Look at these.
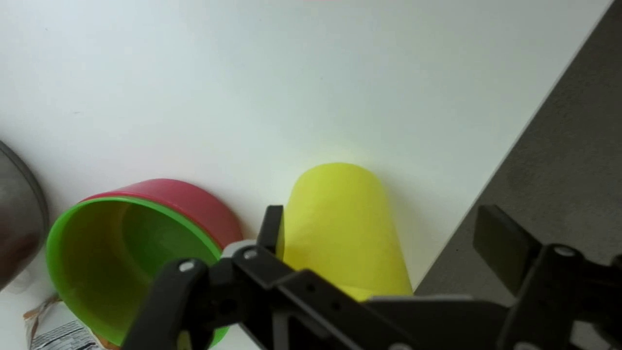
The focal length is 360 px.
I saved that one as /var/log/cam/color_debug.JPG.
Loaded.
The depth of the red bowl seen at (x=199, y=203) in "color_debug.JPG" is 221 mm.
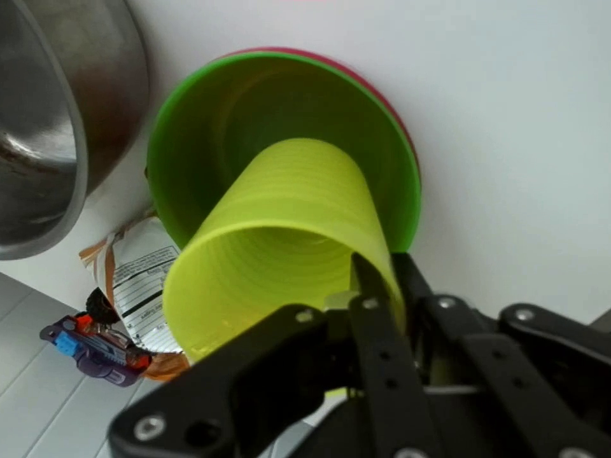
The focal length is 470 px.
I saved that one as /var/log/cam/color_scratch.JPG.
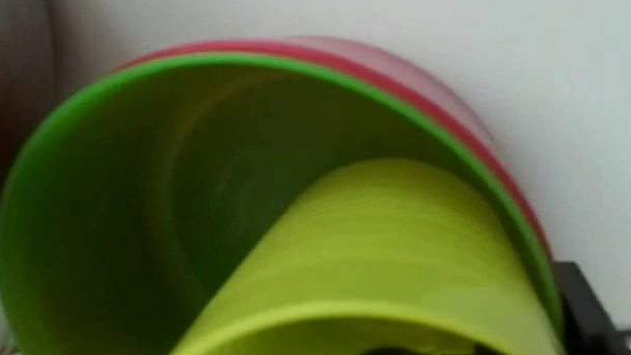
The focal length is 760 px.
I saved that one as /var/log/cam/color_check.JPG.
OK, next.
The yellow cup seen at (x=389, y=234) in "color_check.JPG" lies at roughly 130 mm from the camera.
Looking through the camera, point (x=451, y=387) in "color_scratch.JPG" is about 98 mm away.
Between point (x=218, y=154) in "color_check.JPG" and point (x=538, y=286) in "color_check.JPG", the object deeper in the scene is point (x=218, y=154) in "color_check.JPG".
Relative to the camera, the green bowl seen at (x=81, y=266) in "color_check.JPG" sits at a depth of 186 mm.
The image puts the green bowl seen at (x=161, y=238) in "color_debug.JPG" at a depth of 261 mm.
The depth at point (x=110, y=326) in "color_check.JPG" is 194 mm.
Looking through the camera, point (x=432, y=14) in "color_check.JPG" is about 173 mm away.
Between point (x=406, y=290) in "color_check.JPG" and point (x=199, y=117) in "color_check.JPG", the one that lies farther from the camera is point (x=199, y=117) in "color_check.JPG".
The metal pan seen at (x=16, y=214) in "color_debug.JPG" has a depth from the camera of 235 mm.
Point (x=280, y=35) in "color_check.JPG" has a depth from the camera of 182 mm.
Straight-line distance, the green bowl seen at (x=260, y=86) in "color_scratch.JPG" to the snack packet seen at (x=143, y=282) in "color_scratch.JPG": 130 mm.
